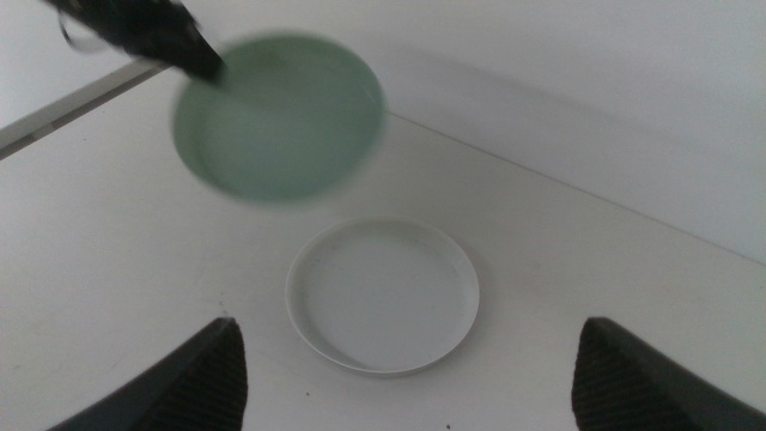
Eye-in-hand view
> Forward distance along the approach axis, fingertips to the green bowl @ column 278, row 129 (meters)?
Around 0.39 m forward.
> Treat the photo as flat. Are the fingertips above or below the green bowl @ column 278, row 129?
The fingertips appear below the green bowl @ column 278, row 129 in the photo.
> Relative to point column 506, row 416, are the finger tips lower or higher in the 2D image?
In the 2D image, the finger tips appear higher than point column 506, row 416.
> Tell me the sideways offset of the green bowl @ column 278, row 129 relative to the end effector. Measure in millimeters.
That's 104 mm to the left.
